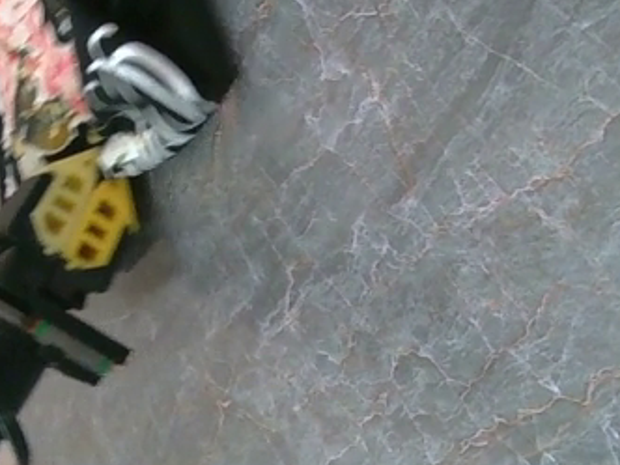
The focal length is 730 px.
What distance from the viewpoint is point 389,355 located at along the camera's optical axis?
0.256 metres

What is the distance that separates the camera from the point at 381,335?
0.257 m

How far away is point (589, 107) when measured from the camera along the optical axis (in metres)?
0.180

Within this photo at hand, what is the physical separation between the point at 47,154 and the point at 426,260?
190mm

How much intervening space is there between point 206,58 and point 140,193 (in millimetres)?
120

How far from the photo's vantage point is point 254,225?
0.995 feet

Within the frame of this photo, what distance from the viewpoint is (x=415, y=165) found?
228 millimetres

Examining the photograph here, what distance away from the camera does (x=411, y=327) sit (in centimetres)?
24.5

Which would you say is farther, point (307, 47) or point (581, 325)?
point (307, 47)

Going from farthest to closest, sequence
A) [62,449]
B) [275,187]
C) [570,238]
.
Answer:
1. [62,449]
2. [275,187]
3. [570,238]

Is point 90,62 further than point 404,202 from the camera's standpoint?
Yes

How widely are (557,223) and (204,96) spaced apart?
142 millimetres

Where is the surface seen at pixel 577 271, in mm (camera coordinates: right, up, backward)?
(70, -10, -192)

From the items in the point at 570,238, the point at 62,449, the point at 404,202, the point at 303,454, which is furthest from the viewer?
the point at 62,449

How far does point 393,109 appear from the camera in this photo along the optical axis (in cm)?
23.1

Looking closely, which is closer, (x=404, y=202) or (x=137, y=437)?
(x=404, y=202)

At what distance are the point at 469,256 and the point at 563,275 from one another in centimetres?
3.1

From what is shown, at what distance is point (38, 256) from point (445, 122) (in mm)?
186

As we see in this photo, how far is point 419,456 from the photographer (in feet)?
0.838

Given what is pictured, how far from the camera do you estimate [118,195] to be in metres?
0.352

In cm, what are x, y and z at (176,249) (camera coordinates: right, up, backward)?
(-6.6, -0.8, -36.1)

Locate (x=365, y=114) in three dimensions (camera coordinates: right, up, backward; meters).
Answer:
(0.018, 0.038, -0.240)

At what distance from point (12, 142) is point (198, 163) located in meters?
0.108
